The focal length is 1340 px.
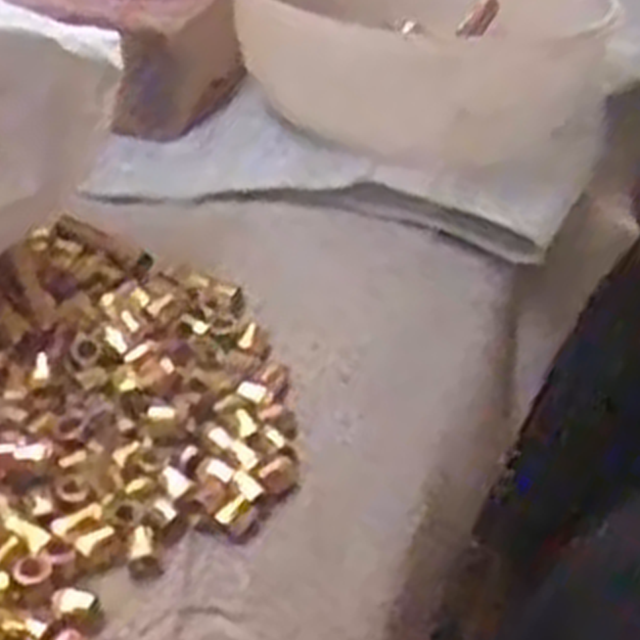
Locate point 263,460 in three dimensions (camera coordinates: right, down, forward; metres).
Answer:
(-0.017, 0.041, 0.400)

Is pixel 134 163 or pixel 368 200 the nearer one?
pixel 368 200

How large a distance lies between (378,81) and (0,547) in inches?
8.35

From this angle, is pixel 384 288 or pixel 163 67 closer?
pixel 384 288

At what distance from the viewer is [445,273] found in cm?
47.1

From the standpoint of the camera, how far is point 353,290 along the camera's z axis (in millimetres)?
459

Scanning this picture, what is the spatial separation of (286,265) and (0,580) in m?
0.156

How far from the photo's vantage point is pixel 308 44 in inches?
18.99

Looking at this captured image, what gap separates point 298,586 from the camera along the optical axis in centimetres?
37.9

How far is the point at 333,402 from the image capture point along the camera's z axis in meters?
0.423

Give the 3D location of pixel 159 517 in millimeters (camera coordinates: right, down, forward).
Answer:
(-45, 55, 382)

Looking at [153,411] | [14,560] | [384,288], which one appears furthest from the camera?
[384,288]

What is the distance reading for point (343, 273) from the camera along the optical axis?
0.464 m

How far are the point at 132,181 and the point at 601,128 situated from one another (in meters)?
0.190

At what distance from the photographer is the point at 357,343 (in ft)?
1.449

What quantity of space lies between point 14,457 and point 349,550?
0.325 feet

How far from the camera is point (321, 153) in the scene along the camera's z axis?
0.504 m

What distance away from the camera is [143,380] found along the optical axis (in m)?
0.415

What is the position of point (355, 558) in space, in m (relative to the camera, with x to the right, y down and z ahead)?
(0.010, 0.068, 0.391)

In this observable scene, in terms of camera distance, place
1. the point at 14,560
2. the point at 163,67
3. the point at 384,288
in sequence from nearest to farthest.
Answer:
the point at 14,560
the point at 384,288
the point at 163,67

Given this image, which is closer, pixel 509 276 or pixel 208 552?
pixel 208 552

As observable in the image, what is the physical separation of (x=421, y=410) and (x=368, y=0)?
0.221 metres

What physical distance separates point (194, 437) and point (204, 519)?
0.099ft
